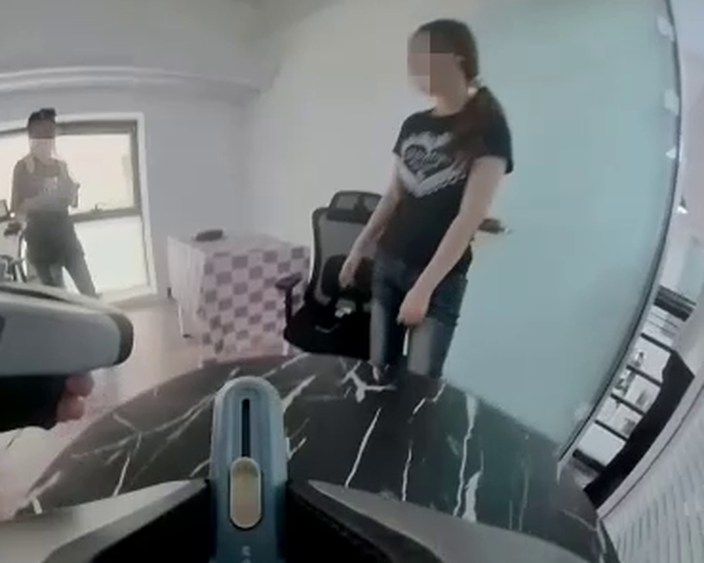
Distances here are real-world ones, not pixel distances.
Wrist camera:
| distance the spot at pixel 408,489 to the spot at pixel 78,217 | 3.19 m |
| range to the spot at pixel 37,506 | 0.13 m |
| farther from lens, the spot at pixel 408,489 or the spot at pixel 156,164 | the spot at pixel 156,164 |
